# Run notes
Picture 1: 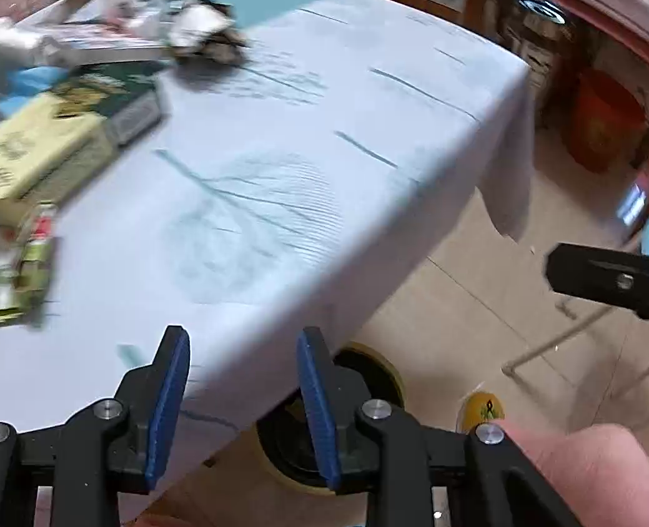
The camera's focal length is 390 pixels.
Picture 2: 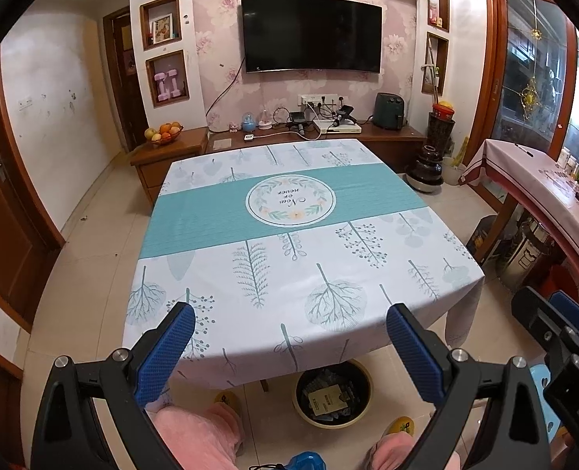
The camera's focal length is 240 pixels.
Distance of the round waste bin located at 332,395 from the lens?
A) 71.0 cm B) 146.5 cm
A

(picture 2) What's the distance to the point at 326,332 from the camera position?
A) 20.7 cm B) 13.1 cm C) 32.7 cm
C

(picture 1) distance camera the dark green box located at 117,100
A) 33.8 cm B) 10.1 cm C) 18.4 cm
C

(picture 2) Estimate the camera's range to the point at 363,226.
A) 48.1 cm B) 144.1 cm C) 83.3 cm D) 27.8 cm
A

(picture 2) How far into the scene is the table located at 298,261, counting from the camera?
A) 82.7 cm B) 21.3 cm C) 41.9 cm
C

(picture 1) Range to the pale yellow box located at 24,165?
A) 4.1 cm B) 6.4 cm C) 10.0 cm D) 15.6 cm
D

